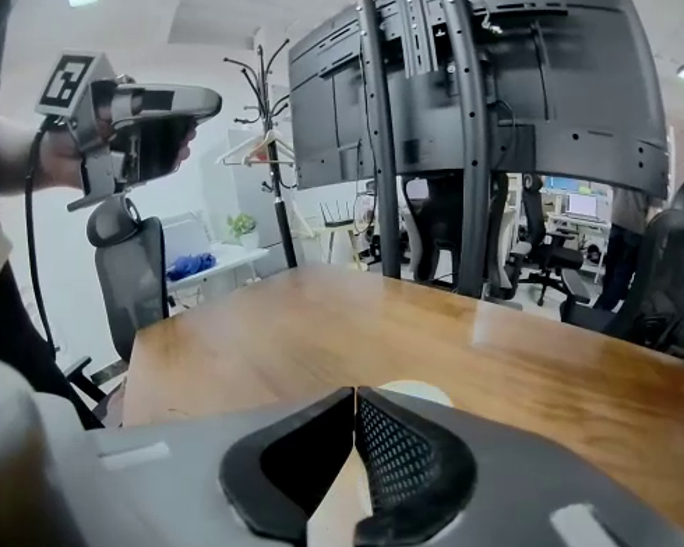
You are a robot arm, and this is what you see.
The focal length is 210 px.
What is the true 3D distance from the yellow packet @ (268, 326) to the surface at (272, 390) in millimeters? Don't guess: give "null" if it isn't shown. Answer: null
Give the pixel coordinates of the wooden table. Don't guess: give "null" if it isn't shown. Answer: (331, 325)
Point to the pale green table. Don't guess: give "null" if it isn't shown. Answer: null
